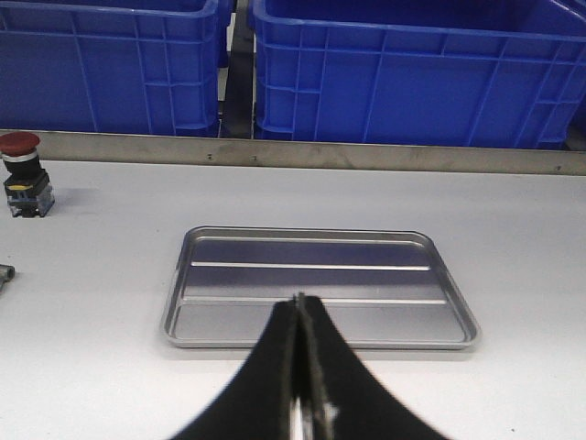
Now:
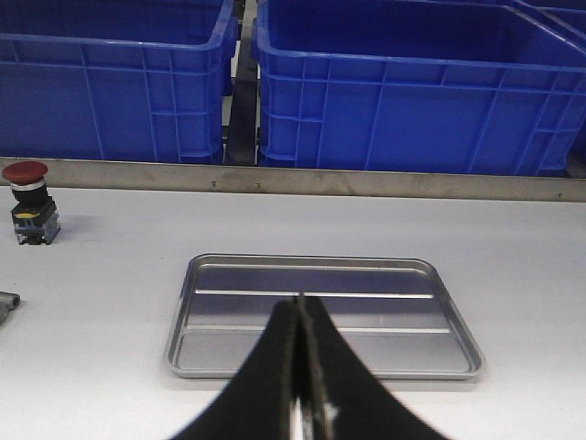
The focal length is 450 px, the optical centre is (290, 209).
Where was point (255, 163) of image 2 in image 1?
[251, 136]
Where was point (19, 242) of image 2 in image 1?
[13, 214]
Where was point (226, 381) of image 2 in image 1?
[223, 351]
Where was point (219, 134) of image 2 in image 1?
[214, 106]
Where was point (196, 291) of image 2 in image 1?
[192, 263]
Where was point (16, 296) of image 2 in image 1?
[11, 268]
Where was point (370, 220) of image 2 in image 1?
[367, 193]
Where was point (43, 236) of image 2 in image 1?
[37, 209]
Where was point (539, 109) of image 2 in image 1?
[541, 80]
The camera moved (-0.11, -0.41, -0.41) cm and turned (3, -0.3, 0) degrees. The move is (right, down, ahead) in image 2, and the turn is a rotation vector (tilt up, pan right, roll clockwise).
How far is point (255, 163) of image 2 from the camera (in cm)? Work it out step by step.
Same point in image 1: (251, 136)
Lens distortion: small
With the camera's turn undone = (251, 136) rotated by (-3, 0.3, 0) degrees = (254, 160)
Parallax in y = 160 - 163 = -3 px, too small to triangulate
Estimated depth ≈ 58.6 cm
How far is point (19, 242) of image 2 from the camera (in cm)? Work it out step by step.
Same point in image 1: (13, 214)
Lens distortion: small
With the camera's turn undone = (13, 214) rotated by (-3, 0.3, 0) degrees = (16, 238)
Parallax in y = 238 - 242 = -4 px, too small to triangulate
Estimated depth ≈ 45.2 cm
